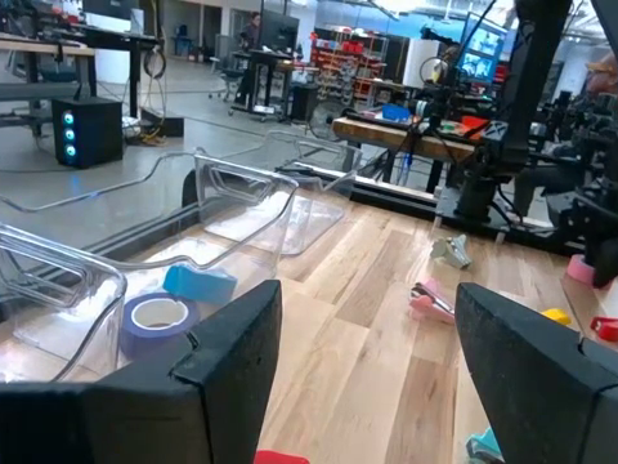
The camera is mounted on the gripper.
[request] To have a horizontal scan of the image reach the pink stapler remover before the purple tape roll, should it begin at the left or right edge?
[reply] right
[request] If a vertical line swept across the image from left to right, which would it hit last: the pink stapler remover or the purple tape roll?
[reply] the pink stapler remover
